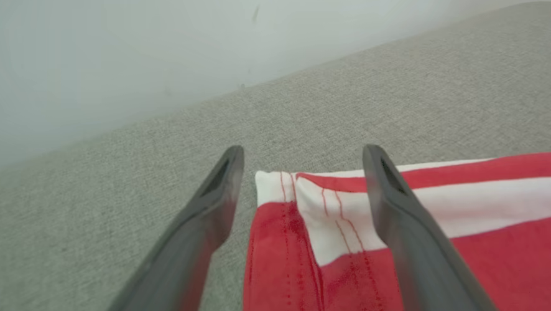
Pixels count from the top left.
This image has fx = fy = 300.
1. Compared with the surface at (485, 68), is the surface at (44, 136) closer to the camera? Answer in JSON.
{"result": false}
2. Can you tell how far the surface at (0, 63) is from the camera (cm)? Answer in JSON.
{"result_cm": 24.7}
3. Range to the surface at (60, 43) (cm)? Answer in JSON.
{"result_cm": 26.0}
4. what is distance between the surface at (10, 108) and the surface at (485, 68)
Give it in cm. Answer in JSON.
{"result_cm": 40.8}
5. Would the surface at (92, 1) be more than 10 centimeters from the camera in this shot? Answer in JSON.
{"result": true}
6. What depth would a depth sensor at the camera report for the surface at (10, 108) (cm)? Answer in JSON.
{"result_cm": 26.8}
7. Camera-to-surface at (25, 17) range (cm)? Answer in JSON.
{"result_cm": 23.8}
8. Please give distance of the surface at (92, 1) from the surface at (44, 136). Give it in cm. Answer in JSON.
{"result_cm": 13.4}
